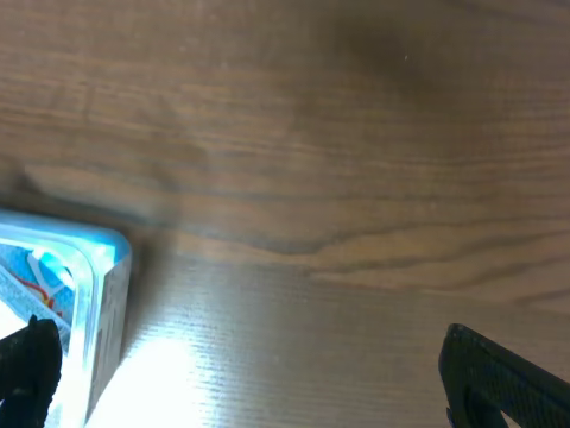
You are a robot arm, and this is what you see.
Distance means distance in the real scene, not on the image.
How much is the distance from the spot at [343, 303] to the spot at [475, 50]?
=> 19.3 cm
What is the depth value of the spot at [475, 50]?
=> 26.8 cm
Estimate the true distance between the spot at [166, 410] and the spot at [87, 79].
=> 24.0 cm
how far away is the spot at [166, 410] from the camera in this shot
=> 27.2 cm
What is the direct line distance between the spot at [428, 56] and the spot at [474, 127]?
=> 5.7 cm
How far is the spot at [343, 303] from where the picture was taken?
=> 27.6 cm
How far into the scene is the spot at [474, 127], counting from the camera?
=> 27.3 cm
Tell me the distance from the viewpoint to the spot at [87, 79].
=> 24.8 cm
